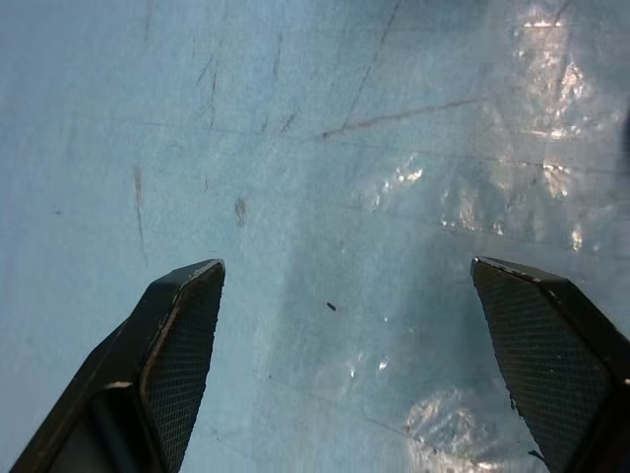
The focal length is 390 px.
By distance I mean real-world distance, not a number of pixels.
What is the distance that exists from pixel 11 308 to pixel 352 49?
0.247 meters

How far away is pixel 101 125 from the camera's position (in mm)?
210

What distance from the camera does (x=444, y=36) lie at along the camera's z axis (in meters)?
0.136

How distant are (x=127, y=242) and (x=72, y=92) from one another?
10.5cm

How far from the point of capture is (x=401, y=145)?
13.9 centimetres

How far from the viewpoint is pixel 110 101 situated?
0.684ft

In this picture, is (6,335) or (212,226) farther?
(6,335)

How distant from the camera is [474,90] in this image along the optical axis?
0.130 m

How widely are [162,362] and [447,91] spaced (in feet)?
0.402

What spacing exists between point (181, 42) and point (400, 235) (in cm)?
14.6

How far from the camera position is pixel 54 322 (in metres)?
0.215

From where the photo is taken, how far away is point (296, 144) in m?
0.157

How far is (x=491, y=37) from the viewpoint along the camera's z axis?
12.9 cm

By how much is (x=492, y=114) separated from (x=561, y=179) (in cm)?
3.0

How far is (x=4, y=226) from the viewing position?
9.51 inches

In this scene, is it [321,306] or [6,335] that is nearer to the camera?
[321,306]

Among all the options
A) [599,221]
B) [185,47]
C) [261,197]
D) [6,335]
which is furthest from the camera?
[6,335]

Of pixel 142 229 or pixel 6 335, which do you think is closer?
pixel 142 229

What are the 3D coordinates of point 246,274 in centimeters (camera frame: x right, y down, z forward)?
(-2.9, 1.4, 16.2)

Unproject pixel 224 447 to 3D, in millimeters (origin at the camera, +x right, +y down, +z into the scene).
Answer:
(-38, 85, 159)

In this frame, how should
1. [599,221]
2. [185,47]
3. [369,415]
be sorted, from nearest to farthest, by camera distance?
1. [599,221]
2. [369,415]
3. [185,47]

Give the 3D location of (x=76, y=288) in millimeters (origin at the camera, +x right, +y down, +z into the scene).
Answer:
(-131, 26, 209)

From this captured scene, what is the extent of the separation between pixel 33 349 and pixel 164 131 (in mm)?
150
